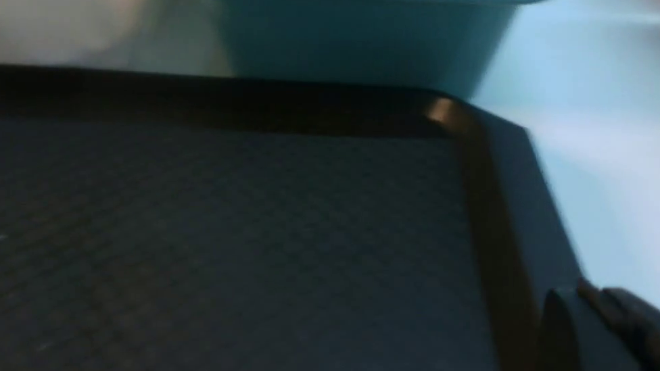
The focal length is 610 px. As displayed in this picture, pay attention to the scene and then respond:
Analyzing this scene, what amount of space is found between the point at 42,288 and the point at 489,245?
203 mm

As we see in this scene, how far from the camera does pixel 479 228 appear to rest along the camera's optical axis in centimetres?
30.1

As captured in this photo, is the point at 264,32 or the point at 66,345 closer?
the point at 66,345

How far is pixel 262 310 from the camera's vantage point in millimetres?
269

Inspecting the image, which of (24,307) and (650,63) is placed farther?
(650,63)

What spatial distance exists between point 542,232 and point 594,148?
12.3cm

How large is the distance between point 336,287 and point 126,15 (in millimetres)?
221

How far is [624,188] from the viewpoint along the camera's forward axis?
1.116 feet

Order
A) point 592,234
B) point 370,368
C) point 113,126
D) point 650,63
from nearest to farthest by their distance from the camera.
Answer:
point 370,368 < point 592,234 < point 113,126 < point 650,63

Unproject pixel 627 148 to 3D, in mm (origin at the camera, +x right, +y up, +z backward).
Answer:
(184, 23, -370)

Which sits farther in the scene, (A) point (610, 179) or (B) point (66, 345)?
(A) point (610, 179)

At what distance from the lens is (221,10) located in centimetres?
35.6

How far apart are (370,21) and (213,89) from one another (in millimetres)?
112

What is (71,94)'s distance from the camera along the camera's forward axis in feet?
1.32

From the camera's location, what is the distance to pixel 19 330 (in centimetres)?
26.2

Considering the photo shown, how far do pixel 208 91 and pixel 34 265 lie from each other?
155mm

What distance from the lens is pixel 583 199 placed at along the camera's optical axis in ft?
1.09

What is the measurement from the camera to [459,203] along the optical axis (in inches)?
12.82

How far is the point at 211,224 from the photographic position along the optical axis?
12.28 inches

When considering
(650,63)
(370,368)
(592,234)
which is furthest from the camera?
(650,63)

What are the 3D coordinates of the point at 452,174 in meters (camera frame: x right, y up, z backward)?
(0.070, 0.006, -0.345)

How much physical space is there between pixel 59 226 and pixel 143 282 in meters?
0.06

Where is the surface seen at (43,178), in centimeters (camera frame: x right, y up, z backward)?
(-15.2, 0.4, -33.8)
